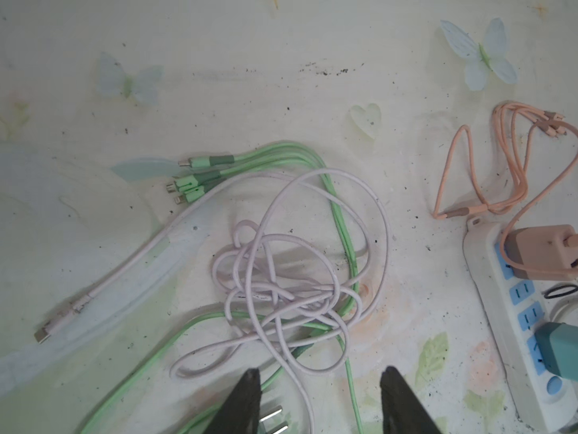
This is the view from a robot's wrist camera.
[request] Relative to the white power strip, is a leftward gripper move in the camera view a move away from or toward it?
[A] toward
[B] away from
[reply] [B]
[request] With sorted(objs, key=lambda o: o.x), would the white power strip appear after or before a detection at the image's centre column?
[A] after
[B] before
[reply] [A]
